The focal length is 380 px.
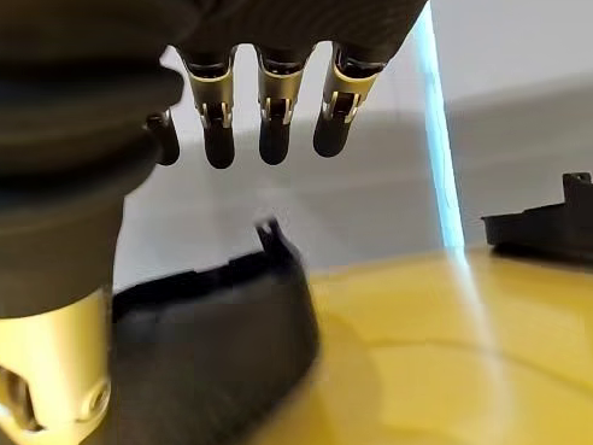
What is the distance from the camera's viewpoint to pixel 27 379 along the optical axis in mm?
68

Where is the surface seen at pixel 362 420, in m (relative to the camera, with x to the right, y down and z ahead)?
(0.020, 0.061, 0.120)

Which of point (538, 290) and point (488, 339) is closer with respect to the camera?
point (488, 339)

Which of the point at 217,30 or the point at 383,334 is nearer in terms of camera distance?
the point at 217,30

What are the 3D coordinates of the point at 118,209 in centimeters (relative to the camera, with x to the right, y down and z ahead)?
(-3.1, -0.2, 6.3)

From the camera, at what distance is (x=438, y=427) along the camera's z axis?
0.362 ft

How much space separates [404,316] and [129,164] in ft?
0.562

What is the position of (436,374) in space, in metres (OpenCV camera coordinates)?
(0.048, 0.052, 0.137)

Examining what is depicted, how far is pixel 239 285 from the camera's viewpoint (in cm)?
18.0

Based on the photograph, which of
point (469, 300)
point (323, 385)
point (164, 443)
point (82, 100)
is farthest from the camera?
point (469, 300)

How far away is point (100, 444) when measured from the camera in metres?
0.088

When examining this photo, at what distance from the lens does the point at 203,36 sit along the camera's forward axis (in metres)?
0.077

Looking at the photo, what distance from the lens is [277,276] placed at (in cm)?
13.8

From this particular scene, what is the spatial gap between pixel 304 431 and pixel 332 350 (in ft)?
0.177

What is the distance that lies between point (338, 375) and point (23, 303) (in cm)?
12.1

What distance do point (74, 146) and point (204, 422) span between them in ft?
0.314

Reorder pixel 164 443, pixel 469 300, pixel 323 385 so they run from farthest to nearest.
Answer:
pixel 469 300 → pixel 323 385 → pixel 164 443

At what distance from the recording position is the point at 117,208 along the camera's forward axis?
0.063 metres

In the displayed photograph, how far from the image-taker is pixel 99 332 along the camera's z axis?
7.3 centimetres

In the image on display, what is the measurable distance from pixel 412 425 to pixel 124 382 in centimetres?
8.2

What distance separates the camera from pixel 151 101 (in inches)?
2.29

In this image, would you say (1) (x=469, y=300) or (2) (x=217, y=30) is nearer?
(2) (x=217, y=30)
